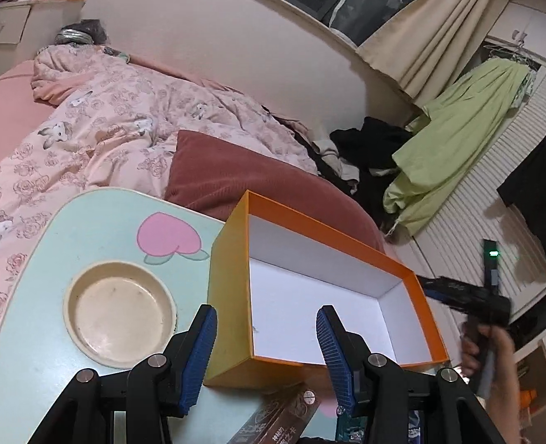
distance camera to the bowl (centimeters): 14
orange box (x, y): <224, 302>
